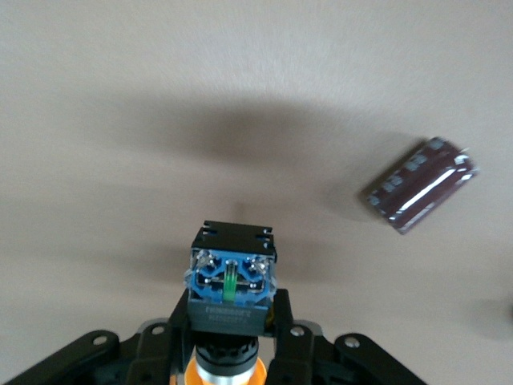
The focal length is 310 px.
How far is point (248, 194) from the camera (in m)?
0.19
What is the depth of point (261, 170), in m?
0.19
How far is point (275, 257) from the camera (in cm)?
14.1
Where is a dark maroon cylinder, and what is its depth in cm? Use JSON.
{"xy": [421, 184], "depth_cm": 16.5}
